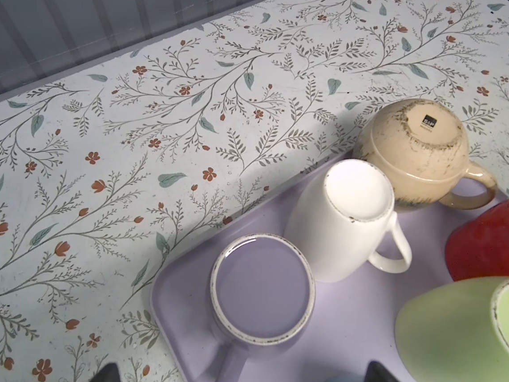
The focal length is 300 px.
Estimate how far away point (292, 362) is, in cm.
26.7
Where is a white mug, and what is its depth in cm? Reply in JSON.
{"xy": [343, 217], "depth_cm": 21.6}
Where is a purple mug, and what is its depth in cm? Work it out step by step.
Position in the image: (262, 282)
Opposite edges: (214, 321), (307, 321)
Span in pixels = 307 - 214 = 93 px
True span: about 6.3 cm
Depth = focal length * true span / span in pixels = 300 * 6.3 / 93 = 20.3 cm
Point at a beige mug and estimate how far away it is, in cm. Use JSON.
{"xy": [414, 142], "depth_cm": 26.4}
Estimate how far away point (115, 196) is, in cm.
33.9
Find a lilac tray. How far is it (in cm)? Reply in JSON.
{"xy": [349, 336], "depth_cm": 27.7}
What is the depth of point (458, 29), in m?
0.48
